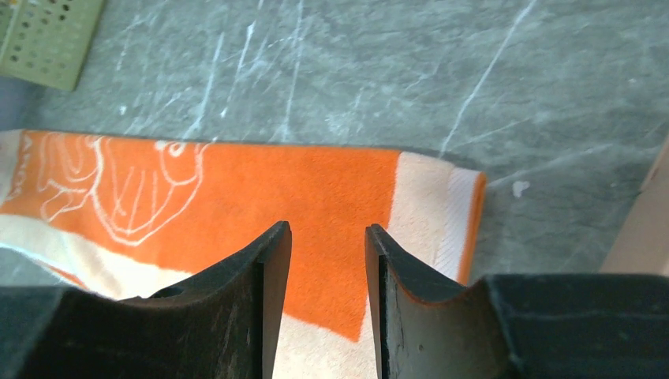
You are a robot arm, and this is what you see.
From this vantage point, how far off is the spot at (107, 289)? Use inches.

Approx. 14 in.

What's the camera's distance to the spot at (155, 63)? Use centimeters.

Approx. 40 cm.

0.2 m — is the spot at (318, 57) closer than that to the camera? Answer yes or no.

No.

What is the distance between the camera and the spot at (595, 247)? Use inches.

Approx. 7 in.

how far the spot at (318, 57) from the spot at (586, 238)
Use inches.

Approx. 9 in.

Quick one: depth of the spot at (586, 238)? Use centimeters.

Approx. 17 cm.

